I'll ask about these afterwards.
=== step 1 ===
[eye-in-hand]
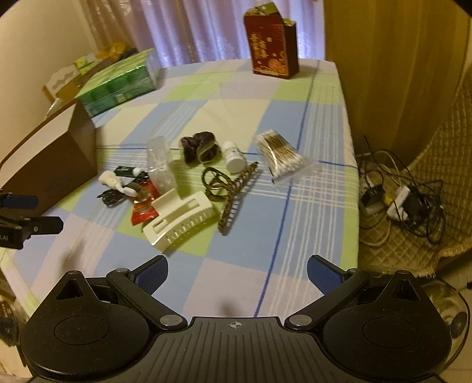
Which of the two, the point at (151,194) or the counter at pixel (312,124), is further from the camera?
I'd go with the counter at pixel (312,124).
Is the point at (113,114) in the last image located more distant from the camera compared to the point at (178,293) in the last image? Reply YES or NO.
YES.
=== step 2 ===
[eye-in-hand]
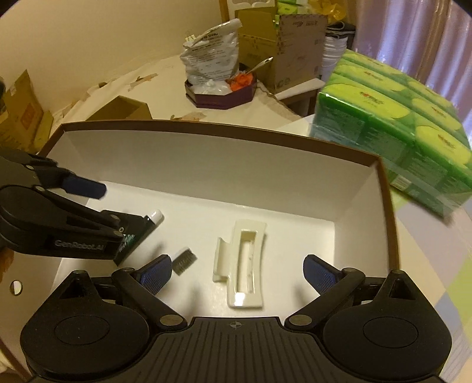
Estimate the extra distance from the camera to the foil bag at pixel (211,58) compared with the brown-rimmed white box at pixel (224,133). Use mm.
About 626mm further away.
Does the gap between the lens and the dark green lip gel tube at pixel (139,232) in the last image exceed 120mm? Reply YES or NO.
YES.
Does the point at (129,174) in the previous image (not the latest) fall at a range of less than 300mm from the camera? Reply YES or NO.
NO.
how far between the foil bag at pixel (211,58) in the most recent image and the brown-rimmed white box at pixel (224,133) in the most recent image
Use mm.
Close to 851mm.
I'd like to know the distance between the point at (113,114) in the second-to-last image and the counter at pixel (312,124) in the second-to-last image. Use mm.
Around 547mm, point to point.
